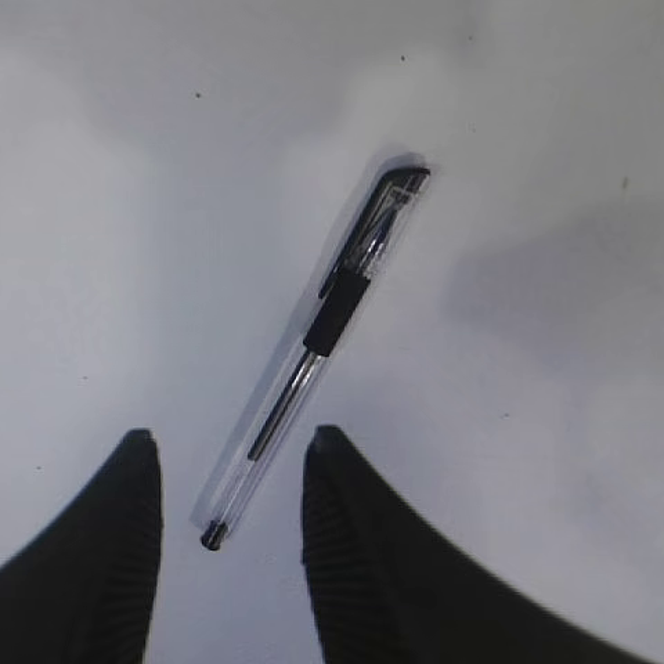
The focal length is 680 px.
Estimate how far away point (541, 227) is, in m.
0.22
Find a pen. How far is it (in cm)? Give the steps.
Position in the image: (357, 263)
Edge pixels: (205, 545), (409, 166)
Apparent span = sqrt((409 - 205)**2 + (545 - 166)**2) = 430 px
Physical span ~ 14.9 cm
Depth = focal length * physical span / apparent span = 680 * 14.9 / 430 = 23.6 cm
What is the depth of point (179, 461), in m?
0.24
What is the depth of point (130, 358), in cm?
23.5
